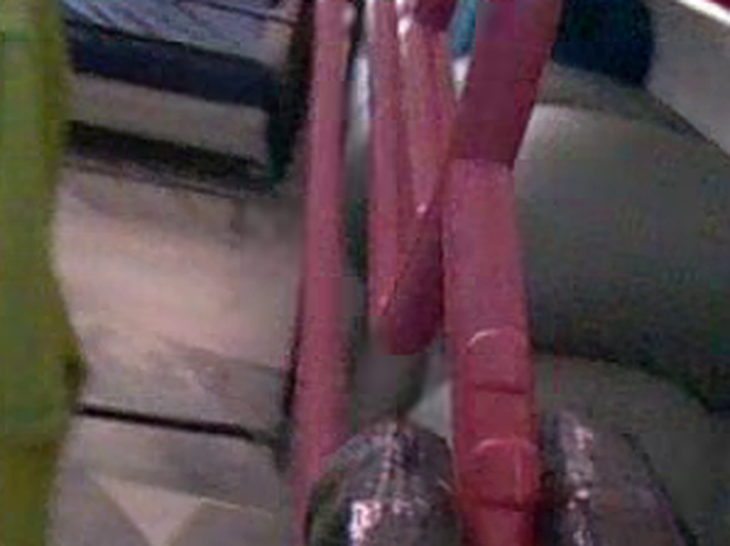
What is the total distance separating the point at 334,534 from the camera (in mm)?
70

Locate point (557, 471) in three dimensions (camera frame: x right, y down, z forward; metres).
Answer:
(0.015, 0.016, 0.077)

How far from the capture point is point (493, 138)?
0.100 m

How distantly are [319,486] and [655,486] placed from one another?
0.087ft

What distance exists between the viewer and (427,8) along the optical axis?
15.7 cm

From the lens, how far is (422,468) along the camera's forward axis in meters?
0.076

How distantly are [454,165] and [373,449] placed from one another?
0.034 m

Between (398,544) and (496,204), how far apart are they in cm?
4.0

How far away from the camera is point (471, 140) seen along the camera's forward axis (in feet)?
0.328

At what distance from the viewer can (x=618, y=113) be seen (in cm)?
85.0

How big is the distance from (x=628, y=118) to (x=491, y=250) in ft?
2.572

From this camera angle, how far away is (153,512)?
1072 millimetres

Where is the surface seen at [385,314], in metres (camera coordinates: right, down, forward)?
(0.003, 0.005, 0.119)

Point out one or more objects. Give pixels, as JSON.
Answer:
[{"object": "pink-red plastic hanger", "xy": [474, 101]}]

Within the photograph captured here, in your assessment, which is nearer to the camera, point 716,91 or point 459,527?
point 459,527

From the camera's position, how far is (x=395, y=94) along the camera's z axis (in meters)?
0.150
